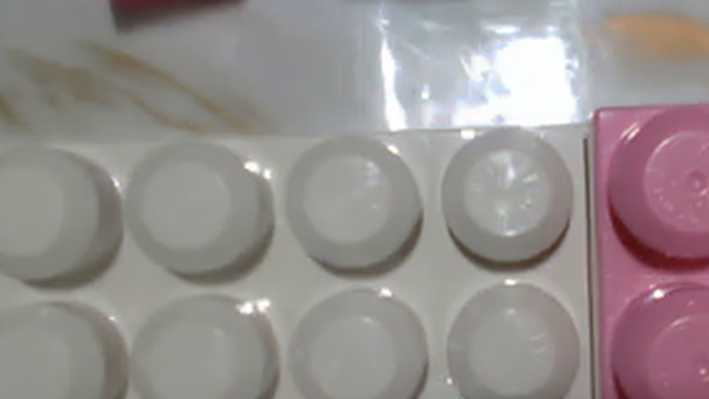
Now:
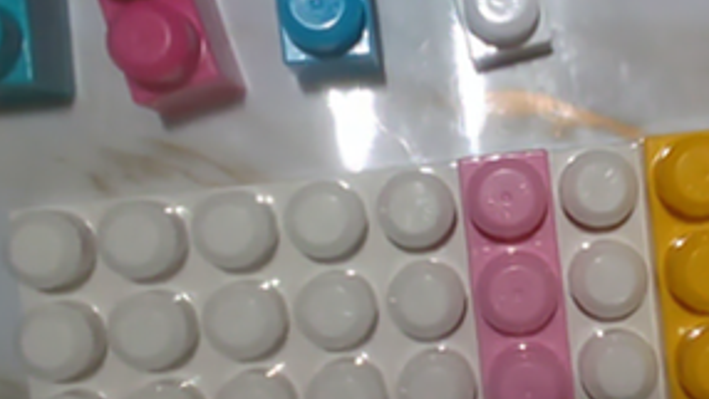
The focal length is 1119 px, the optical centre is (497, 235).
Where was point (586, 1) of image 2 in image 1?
out of view
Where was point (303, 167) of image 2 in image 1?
[328, 112]
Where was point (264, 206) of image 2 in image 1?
[250, 174]
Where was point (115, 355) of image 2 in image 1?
out of view
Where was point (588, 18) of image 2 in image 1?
out of view
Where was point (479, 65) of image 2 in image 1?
out of view
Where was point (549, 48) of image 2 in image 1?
out of view
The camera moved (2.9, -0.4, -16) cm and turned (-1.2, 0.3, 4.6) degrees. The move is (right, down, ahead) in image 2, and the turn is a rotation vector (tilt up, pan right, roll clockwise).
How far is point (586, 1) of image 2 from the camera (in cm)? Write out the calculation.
Match in image 1: out of view, so can't triangulate
Depth by eye: about 42.3 cm
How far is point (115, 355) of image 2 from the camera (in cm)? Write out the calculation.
Match in image 1: out of view, so can't triangulate
Depth by eye: about 39.2 cm
